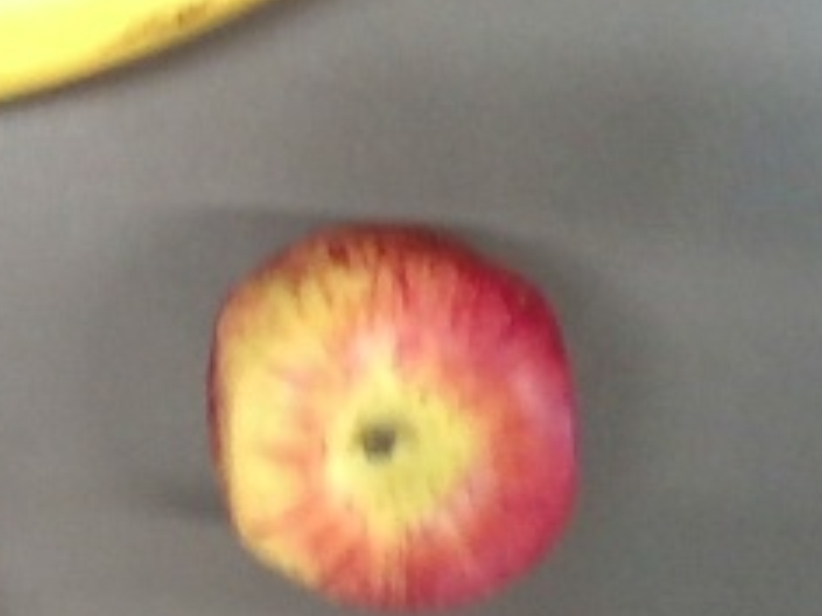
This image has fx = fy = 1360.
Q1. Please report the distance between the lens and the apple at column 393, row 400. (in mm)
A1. 233 millimetres.

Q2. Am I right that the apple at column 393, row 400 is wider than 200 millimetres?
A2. No.

